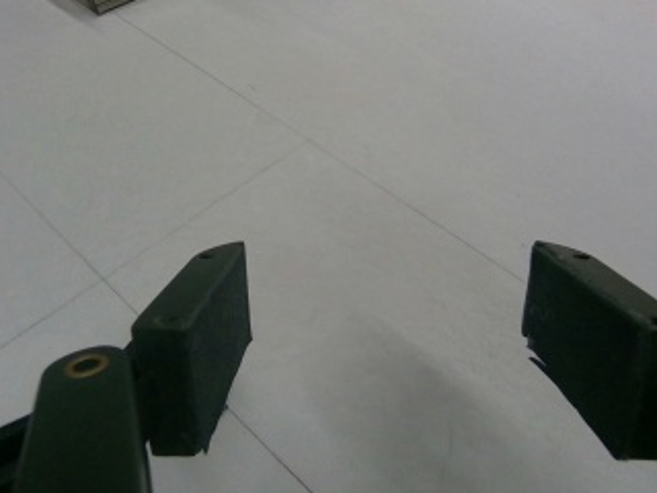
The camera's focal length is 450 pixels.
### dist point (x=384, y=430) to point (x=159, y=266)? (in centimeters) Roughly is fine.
~9 centimeters

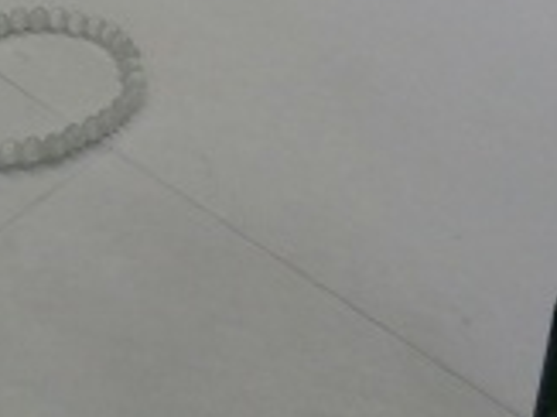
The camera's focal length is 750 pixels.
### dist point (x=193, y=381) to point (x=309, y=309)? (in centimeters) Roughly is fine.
~3 centimeters

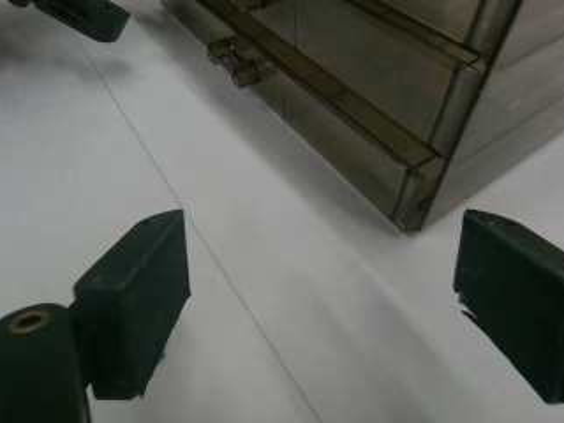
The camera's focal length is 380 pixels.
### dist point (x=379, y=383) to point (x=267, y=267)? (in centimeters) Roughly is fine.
~5 centimeters

